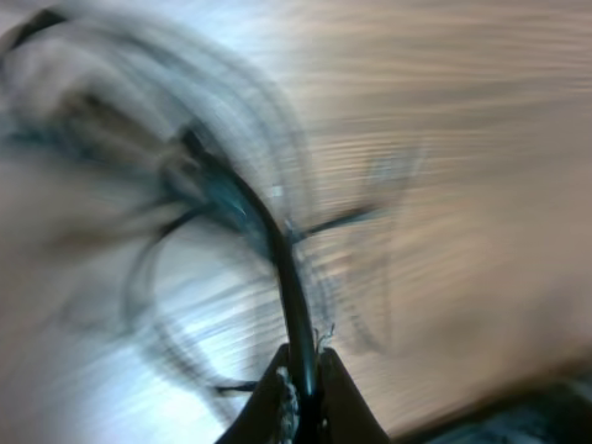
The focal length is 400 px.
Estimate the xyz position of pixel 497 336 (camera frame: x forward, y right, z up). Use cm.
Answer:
(39.2, 20.3, -11.5)

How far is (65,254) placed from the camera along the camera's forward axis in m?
0.245

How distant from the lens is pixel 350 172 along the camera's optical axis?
0.972ft

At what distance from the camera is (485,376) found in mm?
399

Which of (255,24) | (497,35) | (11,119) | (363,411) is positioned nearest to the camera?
(363,411)

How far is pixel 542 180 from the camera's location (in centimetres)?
36.5

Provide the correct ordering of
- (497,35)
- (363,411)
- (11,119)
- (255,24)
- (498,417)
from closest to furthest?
(363,411)
(11,119)
(255,24)
(497,35)
(498,417)

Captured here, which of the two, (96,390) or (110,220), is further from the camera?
(96,390)

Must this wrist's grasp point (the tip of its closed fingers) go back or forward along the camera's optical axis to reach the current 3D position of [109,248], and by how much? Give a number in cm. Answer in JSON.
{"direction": "forward", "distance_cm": 15.7}

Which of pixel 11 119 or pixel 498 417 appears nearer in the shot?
pixel 11 119

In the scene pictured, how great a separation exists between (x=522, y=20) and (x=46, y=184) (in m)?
0.368

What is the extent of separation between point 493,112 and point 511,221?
10.3 centimetres

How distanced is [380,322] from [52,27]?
301 mm

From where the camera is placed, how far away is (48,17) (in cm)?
21.7

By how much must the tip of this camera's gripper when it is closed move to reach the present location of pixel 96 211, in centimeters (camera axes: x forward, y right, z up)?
(15.1, -12.3, 4.0)

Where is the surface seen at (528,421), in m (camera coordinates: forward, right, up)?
(0.395, 0.238, -0.204)

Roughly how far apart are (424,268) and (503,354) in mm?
154

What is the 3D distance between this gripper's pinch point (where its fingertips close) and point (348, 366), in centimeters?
26.0

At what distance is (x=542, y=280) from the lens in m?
0.396

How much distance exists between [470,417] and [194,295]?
313 millimetres

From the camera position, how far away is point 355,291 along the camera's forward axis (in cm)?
32.2

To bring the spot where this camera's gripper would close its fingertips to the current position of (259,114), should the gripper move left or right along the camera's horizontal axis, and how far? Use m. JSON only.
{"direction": "left", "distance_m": 0.027}

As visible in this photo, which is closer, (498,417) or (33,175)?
(33,175)

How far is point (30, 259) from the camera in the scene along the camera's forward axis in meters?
0.240

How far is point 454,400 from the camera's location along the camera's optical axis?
392 millimetres

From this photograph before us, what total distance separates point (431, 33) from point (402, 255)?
0.567 ft

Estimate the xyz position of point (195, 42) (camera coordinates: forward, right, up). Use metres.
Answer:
(0.243, -0.060, 0.108)
